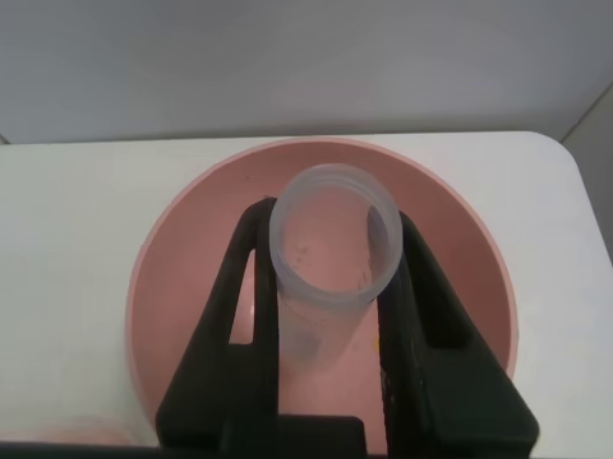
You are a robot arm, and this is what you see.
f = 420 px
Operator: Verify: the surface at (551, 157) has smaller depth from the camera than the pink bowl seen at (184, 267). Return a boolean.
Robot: false
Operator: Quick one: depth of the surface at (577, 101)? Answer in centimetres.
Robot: 27.7 centimetres or so.
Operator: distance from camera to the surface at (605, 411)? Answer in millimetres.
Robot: Approximately 209 millimetres.
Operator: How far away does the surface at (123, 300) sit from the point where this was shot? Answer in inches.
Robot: Its depth is about 9.2 inches.
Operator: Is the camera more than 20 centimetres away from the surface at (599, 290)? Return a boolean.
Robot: true
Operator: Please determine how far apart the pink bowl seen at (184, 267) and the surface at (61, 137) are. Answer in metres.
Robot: The distance is about 0.164 metres.
